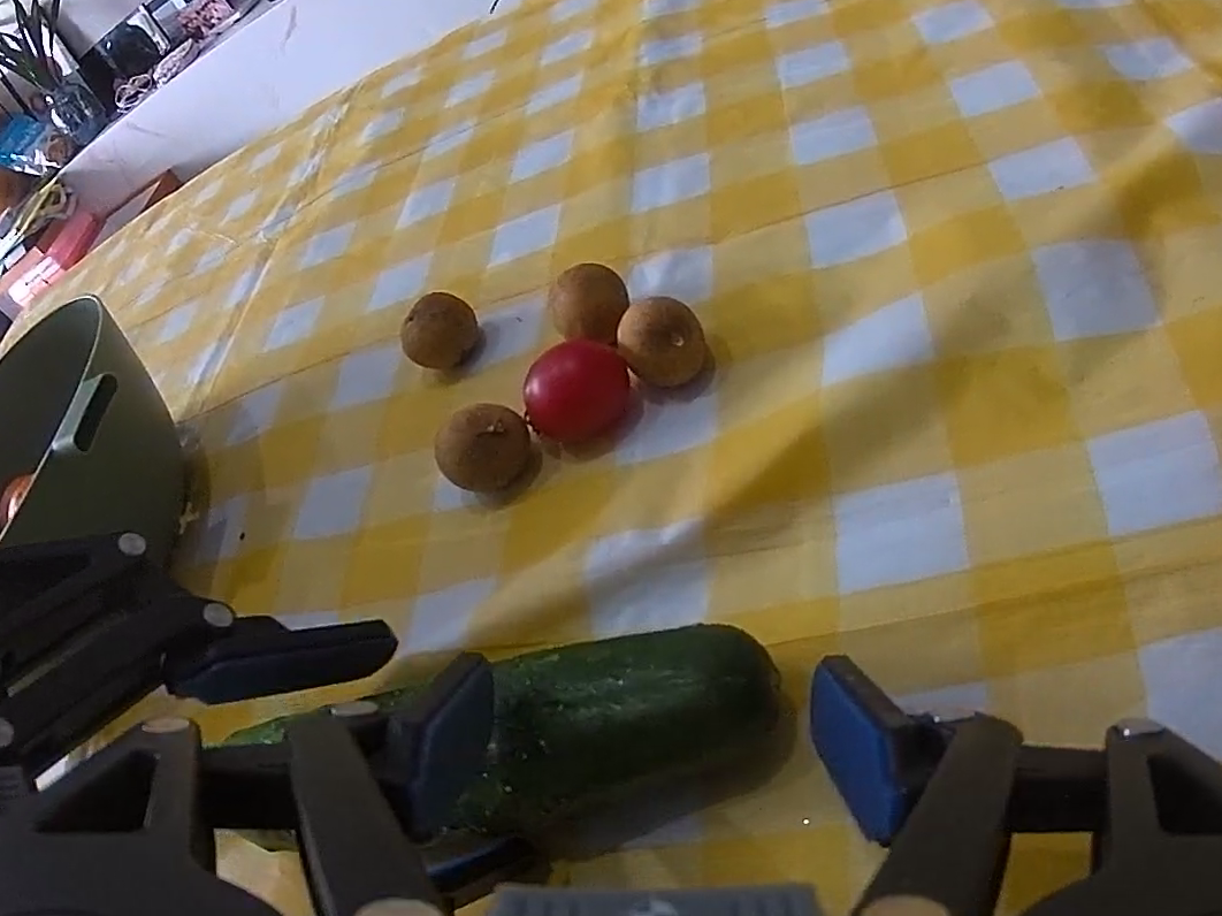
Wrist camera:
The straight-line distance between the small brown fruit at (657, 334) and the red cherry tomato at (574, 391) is 2.8 cm.
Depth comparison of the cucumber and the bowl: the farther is the bowl.
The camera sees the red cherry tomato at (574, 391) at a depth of 24.2 cm.
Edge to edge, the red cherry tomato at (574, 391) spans 3.0 cm.
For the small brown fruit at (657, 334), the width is 2.3 cm.
